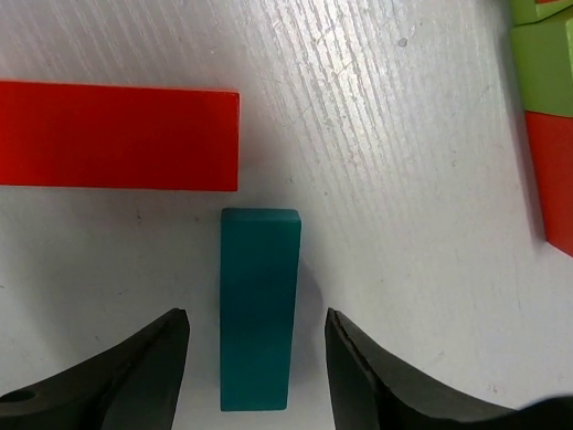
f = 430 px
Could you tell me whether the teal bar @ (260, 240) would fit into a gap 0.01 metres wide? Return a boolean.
False

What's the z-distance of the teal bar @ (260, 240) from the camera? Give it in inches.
5.3 inches

